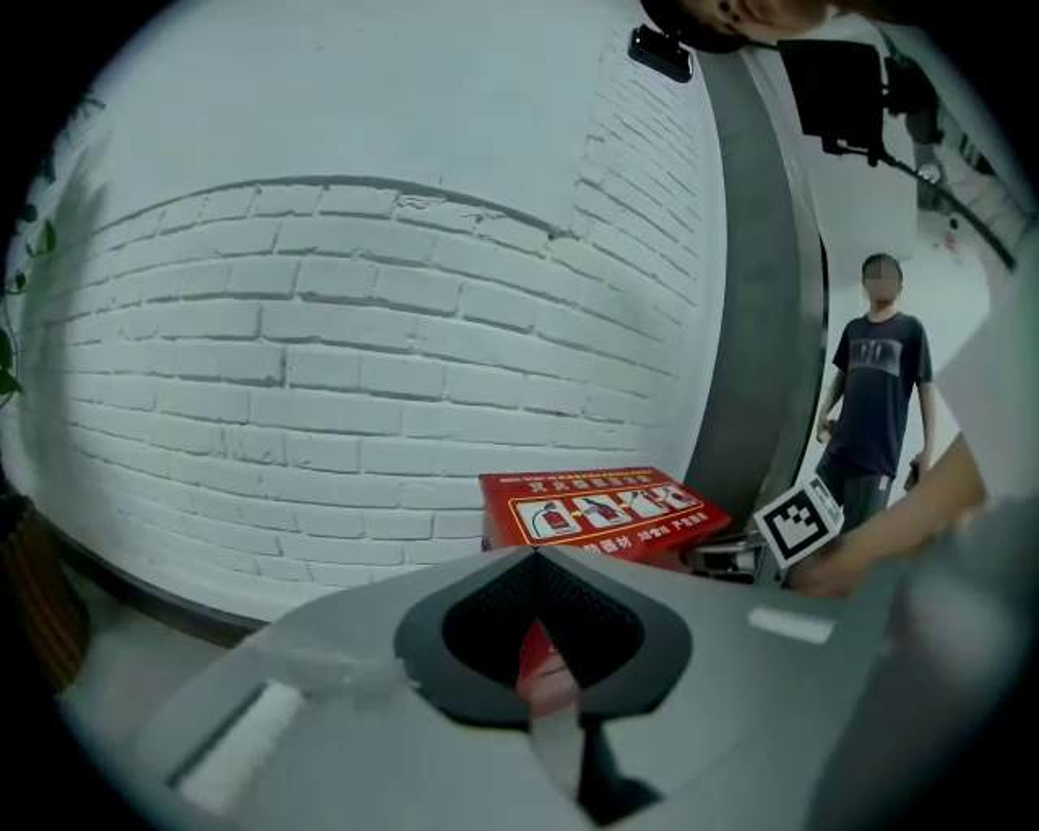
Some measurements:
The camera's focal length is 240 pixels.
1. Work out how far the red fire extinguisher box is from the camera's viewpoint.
301 mm
